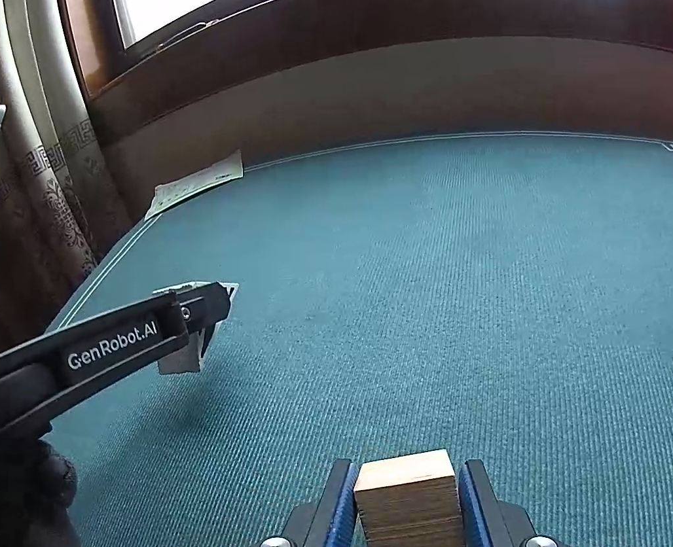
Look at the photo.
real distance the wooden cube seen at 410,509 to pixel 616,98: 22 inches
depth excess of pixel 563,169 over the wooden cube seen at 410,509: 9 inches
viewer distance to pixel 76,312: 15 inches
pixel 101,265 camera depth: 18 inches
